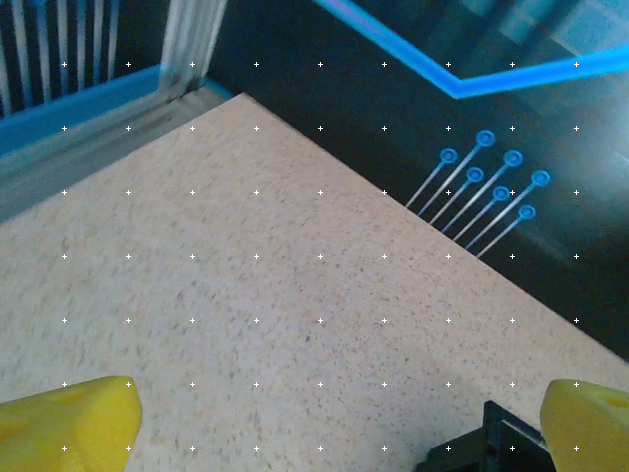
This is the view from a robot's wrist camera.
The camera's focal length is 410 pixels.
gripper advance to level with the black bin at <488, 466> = 9 cm
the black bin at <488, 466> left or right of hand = right
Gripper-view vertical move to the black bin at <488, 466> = down
